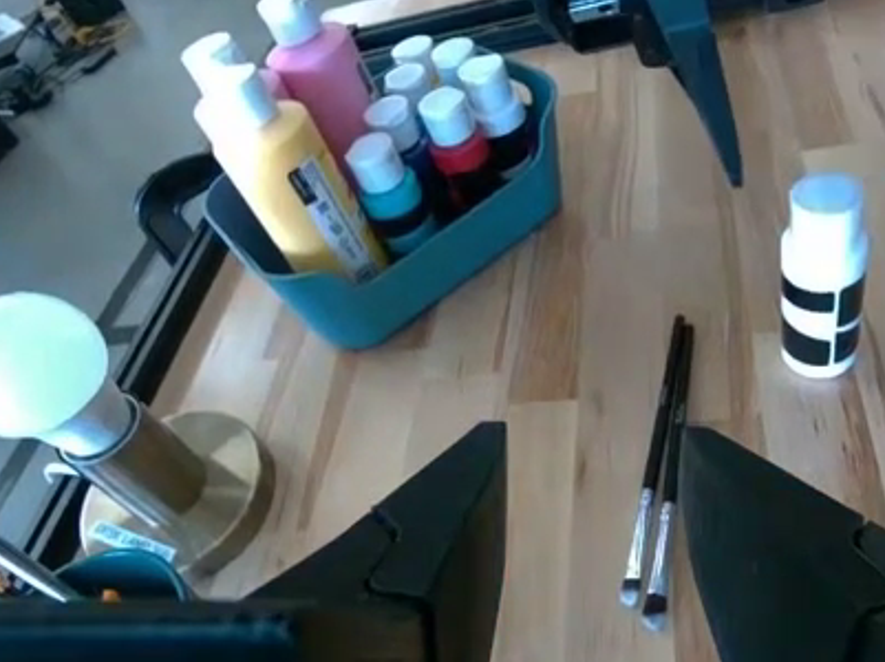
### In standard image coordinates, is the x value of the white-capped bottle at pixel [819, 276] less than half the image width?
no

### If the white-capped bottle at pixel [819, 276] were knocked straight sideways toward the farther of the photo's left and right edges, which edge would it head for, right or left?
left

